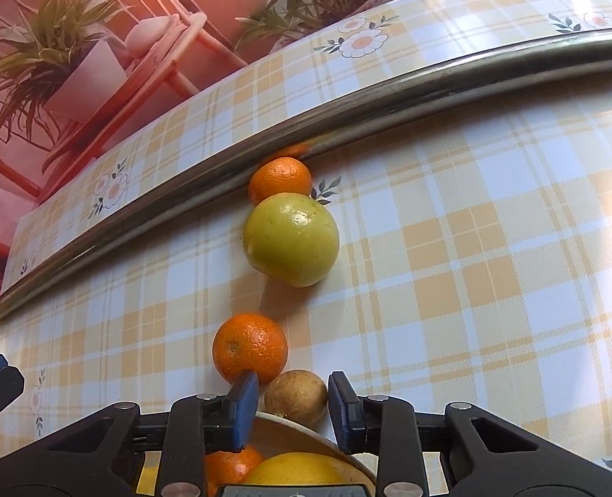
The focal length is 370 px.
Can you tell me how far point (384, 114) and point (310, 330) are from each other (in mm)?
122

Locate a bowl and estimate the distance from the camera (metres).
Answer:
[305,433], 0.138 metres

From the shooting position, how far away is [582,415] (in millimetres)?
114

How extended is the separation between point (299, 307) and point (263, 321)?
27 millimetres

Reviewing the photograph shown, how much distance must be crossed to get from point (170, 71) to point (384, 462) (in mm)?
647

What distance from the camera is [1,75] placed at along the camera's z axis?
0.378 meters

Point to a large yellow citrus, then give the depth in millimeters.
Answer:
(298,467), 111 millimeters

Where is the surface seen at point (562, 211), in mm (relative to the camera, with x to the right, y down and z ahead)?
(122, -21, 150)

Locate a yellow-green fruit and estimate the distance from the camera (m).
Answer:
(291, 238), 0.167 m

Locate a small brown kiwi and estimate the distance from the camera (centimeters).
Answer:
(296, 396), 15.5 centimeters

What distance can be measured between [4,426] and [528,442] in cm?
51.5

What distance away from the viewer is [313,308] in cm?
19.2

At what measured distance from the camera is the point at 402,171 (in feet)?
0.654

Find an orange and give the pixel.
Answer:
(231, 463)

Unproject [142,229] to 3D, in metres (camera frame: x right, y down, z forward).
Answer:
(-0.121, -0.017, 0.263)

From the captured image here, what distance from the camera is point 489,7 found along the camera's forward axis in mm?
221

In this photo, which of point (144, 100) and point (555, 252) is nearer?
point (555, 252)

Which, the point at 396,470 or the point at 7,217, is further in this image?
the point at 7,217

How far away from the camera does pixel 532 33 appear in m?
0.195

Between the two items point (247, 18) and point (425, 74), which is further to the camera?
point (247, 18)

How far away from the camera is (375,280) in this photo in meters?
0.183

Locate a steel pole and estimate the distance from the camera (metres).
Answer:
(360,100), 0.196 metres

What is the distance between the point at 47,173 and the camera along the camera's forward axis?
0.527 metres
